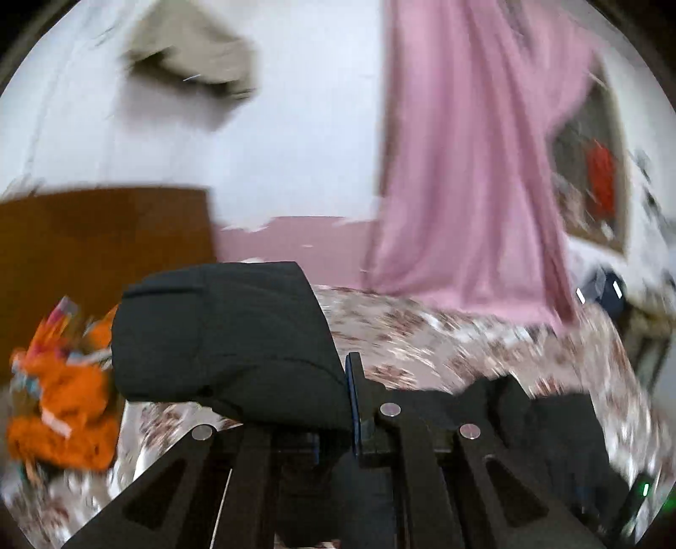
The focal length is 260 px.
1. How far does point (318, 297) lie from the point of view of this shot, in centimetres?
roughly 100.8cm
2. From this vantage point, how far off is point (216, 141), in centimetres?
roughly 114.8cm
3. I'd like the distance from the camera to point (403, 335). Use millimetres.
roughly 790mm
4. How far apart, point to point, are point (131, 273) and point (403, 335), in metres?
roughly 0.954m
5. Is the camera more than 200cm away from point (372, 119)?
no
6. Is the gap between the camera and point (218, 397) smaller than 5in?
yes
